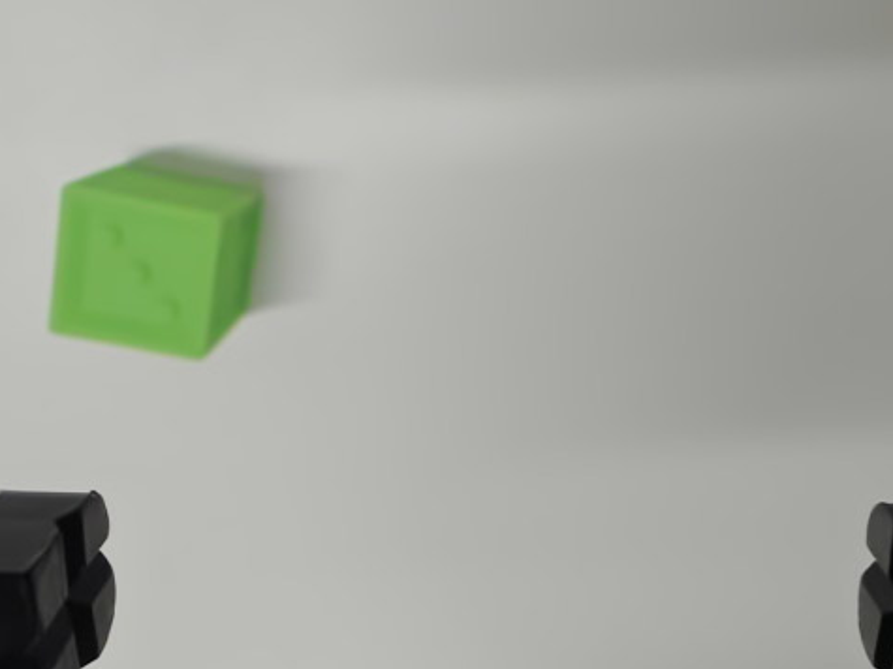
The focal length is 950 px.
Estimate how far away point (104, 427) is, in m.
0.403
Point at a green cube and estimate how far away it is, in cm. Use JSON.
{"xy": [156, 241], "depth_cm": 33.2}
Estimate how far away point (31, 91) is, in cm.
37.2
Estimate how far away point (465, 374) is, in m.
0.396
